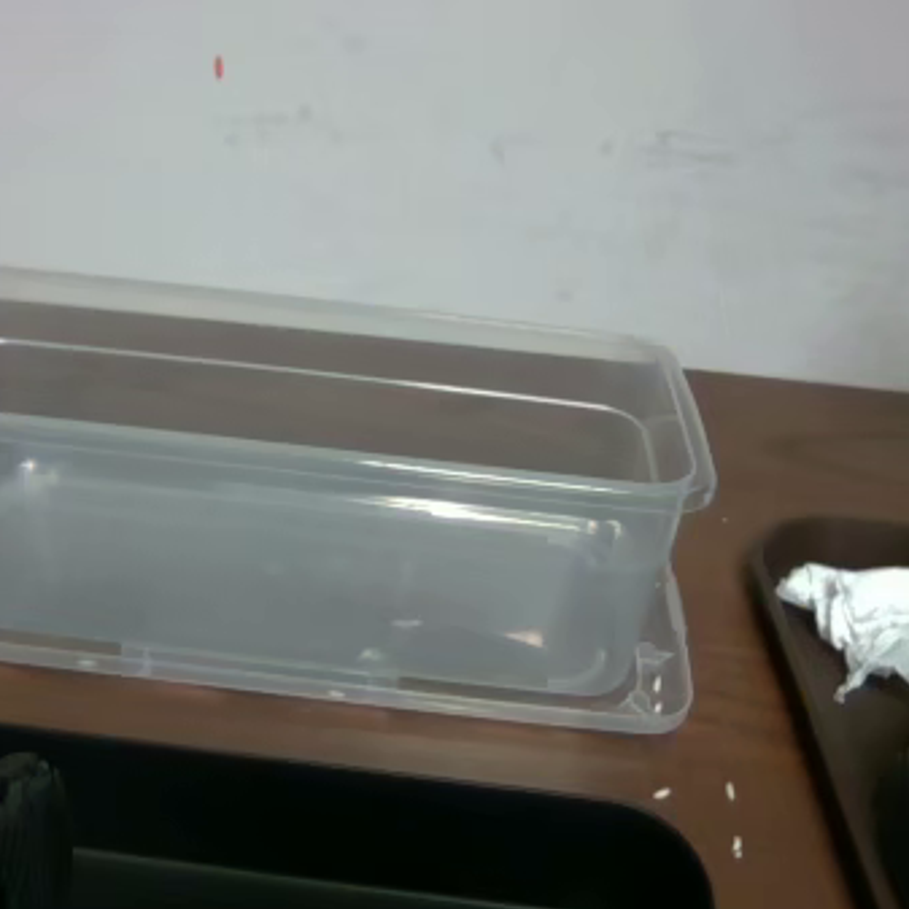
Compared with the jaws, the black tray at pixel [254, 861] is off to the left.
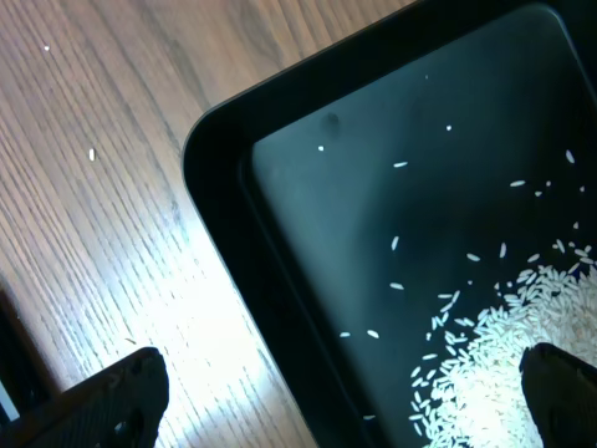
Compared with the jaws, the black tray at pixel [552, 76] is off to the right.
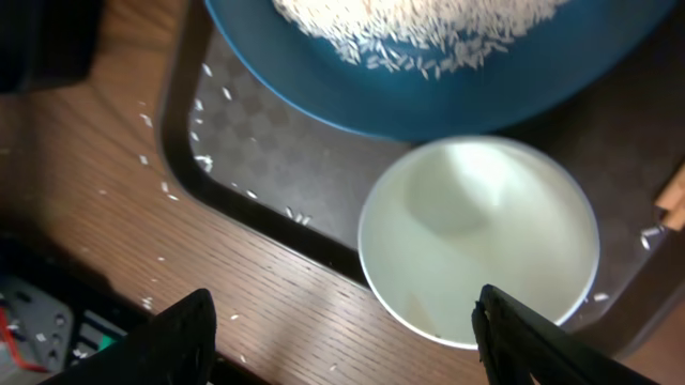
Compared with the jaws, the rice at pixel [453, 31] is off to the right.
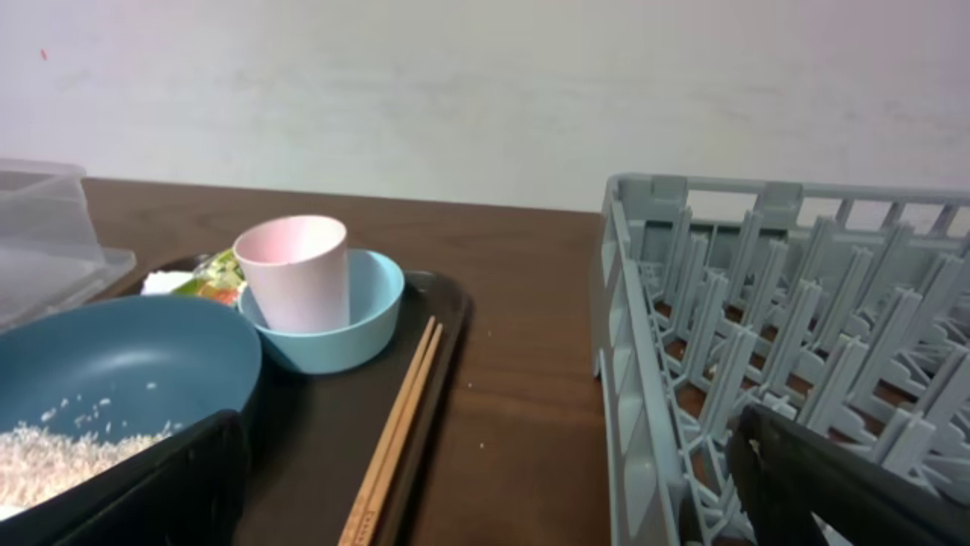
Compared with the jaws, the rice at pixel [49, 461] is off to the left.
